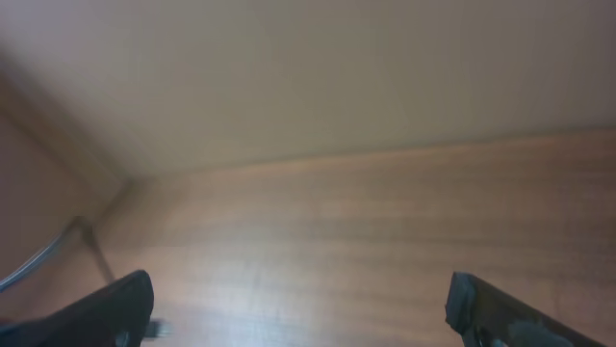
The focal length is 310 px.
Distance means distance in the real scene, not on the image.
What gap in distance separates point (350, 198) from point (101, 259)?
661mm

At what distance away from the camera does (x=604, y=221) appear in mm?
429

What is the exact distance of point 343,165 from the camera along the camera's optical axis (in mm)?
713

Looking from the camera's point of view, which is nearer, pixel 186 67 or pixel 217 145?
pixel 186 67

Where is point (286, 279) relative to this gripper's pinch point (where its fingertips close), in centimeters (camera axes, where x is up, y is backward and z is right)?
(-15.3, -45.7, -3.2)

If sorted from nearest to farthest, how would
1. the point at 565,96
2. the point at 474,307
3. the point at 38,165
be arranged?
1. the point at 474,307
2. the point at 565,96
3. the point at 38,165

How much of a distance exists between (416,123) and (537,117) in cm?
20.9

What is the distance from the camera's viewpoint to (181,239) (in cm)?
73.8

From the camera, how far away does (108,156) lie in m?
1.010

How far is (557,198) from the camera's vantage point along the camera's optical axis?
1.563 feet

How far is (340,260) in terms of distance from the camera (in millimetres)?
539

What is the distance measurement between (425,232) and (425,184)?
108mm

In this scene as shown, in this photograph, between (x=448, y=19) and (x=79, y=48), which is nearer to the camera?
(x=448, y=19)

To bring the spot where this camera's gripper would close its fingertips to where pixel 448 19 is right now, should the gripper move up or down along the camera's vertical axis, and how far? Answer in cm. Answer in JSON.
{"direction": "up", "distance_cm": 27.6}

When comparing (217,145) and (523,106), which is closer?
(523,106)

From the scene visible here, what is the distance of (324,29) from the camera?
0.549 meters

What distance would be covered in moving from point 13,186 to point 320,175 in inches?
31.04

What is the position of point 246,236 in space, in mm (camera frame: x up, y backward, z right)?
(-135, -663, -123)

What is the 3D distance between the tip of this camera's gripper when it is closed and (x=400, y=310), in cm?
40.8

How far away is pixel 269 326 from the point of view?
19.70 inches

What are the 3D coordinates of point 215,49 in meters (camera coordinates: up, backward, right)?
(0.250, -0.634, -0.183)

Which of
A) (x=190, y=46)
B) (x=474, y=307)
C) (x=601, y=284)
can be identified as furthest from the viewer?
(x=190, y=46)

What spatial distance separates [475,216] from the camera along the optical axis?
1.652 ft

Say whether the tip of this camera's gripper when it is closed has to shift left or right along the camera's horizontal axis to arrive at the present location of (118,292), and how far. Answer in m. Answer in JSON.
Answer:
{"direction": "left", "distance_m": 0.046}

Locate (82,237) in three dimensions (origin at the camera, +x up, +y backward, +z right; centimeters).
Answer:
(-19.1, -91.1, -65.6)

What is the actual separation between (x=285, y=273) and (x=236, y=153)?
1.315 feet

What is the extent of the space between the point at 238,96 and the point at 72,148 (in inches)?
23.12
